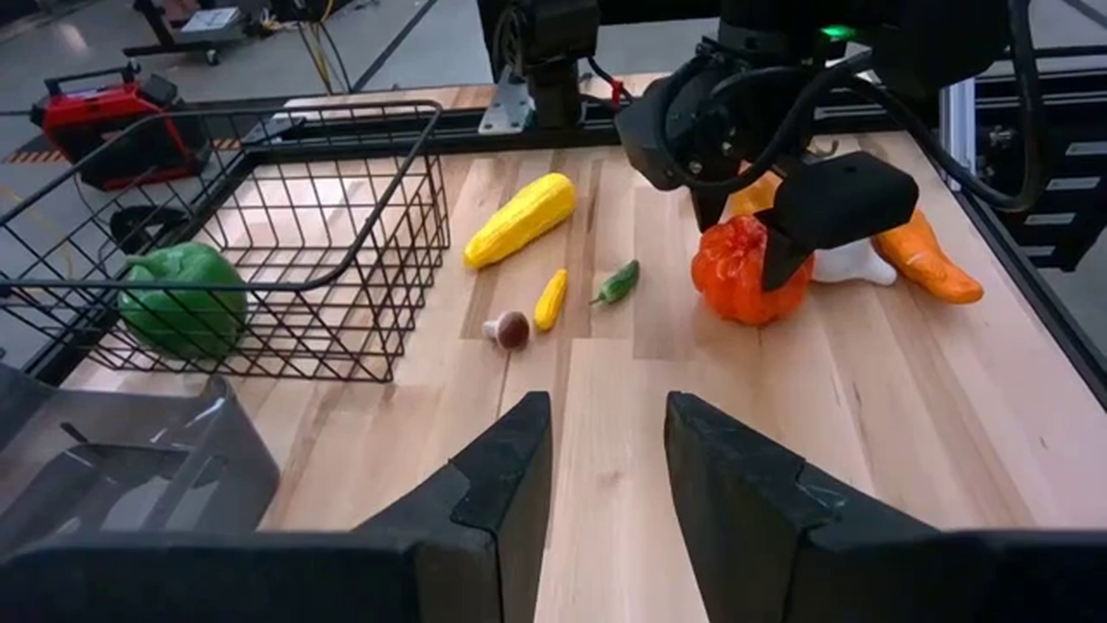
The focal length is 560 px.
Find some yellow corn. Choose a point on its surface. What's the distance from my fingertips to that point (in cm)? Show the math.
Where the fingertips would meet: at (610, 414), depth: about 11.0 cm
Yellow corn: at (540, 206), depth: about 48.6 cm
Ahead = object depth - fingertip depth = 48.6 - 11.0 = 37.6 cm
Right of the fingertips: about -2.6 cm
Down from the fingertips: about -11.4 cm
Distance = sqrt(ahead^2 + right^2 + down^2) = sqrt(37.6^2 + (-2.6)^2 + (-11.4)^2) = 39.4 cm
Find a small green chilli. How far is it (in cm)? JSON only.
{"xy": [620, 282], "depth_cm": 43.0}
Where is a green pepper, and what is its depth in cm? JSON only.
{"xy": [185, 322], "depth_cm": 39.9}
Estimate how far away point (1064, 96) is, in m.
0.529
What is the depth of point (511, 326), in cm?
40.0
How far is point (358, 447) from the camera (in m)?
0.366
